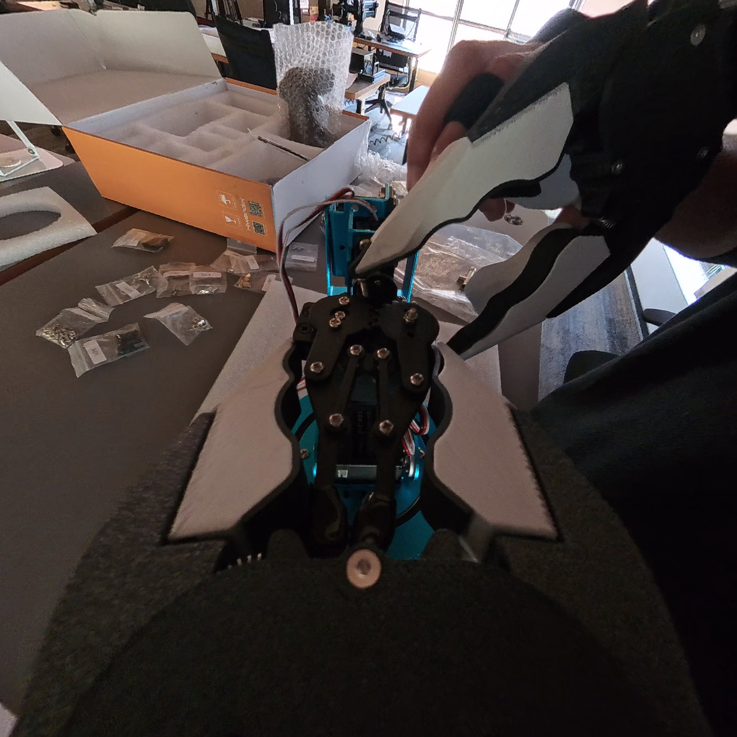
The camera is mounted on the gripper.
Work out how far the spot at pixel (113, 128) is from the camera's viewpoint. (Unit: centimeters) 43.2 cm.
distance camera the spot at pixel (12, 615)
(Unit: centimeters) 18.6 cm.
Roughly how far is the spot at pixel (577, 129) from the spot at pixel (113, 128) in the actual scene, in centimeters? 58.7 cm.
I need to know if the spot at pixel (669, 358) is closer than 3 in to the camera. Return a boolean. False
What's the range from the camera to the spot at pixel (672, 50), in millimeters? 111 mm.
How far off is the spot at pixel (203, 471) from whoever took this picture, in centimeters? 7.2 cm.
